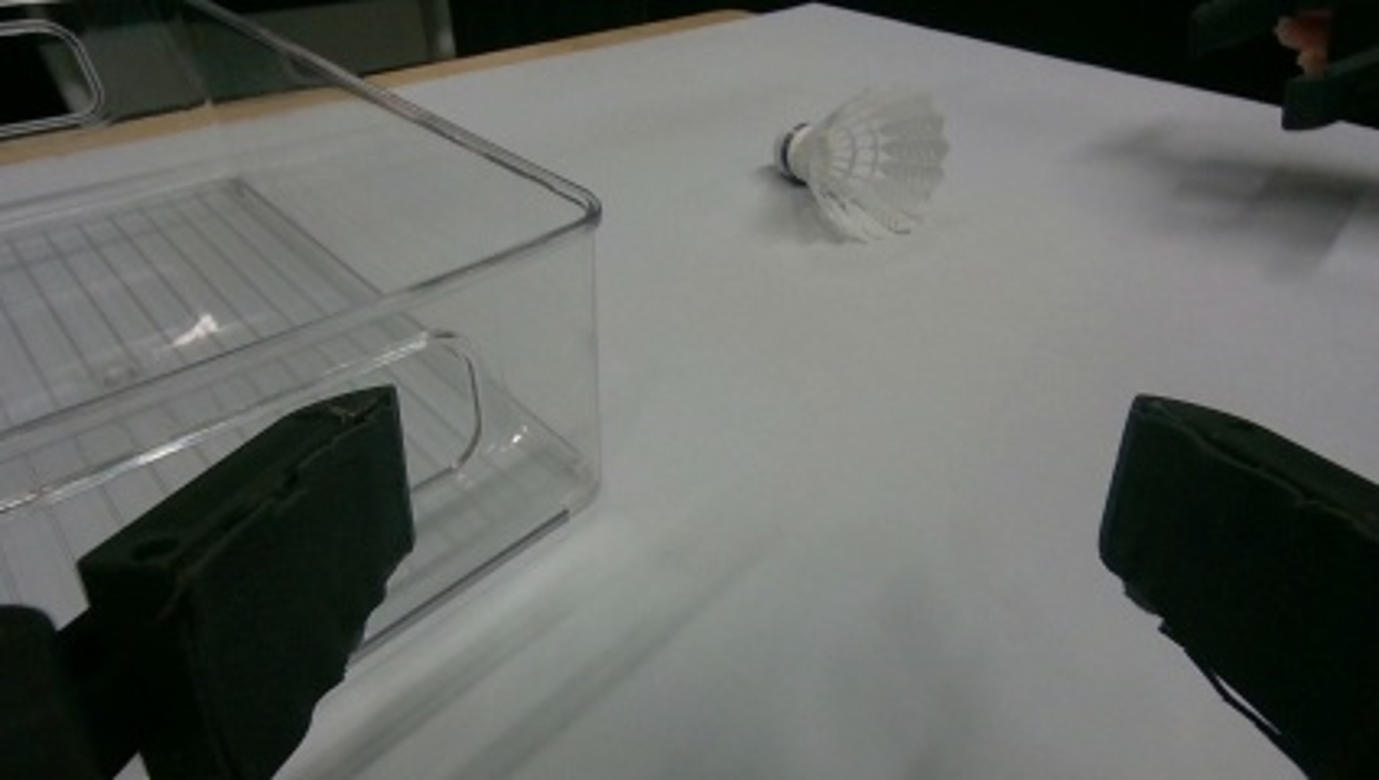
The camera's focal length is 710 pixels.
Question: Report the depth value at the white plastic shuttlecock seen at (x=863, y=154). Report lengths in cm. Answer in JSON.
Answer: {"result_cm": 30}

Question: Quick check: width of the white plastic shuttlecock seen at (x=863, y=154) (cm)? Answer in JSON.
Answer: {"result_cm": 6}

